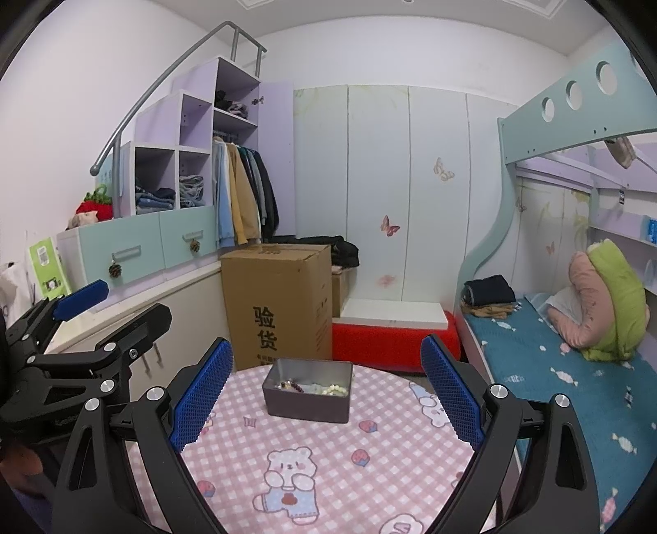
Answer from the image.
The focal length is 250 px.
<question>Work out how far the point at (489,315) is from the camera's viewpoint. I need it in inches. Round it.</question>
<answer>~49 in.</answer>
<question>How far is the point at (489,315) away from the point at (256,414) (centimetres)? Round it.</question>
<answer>~138 cm.</answer>
